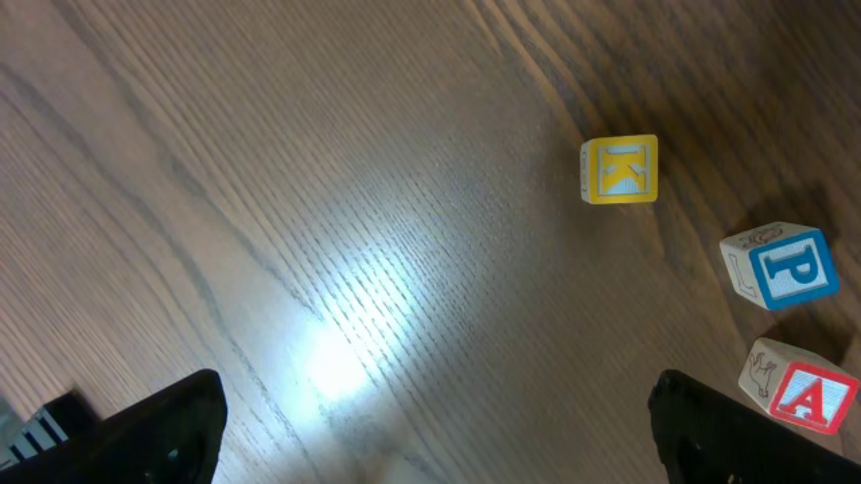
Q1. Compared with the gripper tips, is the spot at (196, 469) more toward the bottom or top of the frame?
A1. The spot at (196, 469) is nearer the bottom of the frame than the gripper tips.

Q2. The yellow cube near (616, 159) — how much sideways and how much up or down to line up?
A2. Pointing the fingers straight at the yellow cube near (616, 159) calls for a shift of 3.3 inches right and 0.8 inches up.

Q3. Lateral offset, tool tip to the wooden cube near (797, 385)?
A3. To line the gripper up with the wooden cube near (797, 385), it needs to move 6.6 inches right.

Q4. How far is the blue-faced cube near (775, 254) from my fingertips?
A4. From the end effector fingertips to the blue-faced cube near (775, 254) it is 7.2 inches.

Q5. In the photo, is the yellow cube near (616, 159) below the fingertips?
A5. No.

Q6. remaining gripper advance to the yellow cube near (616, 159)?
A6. The approach-axis offset between the TCP and the yellow cube near (616, 159) is 4.9 inches.

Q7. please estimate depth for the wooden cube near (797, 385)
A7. The camera is separated from the wooden cube near (797, 385) by 7.8 inches.

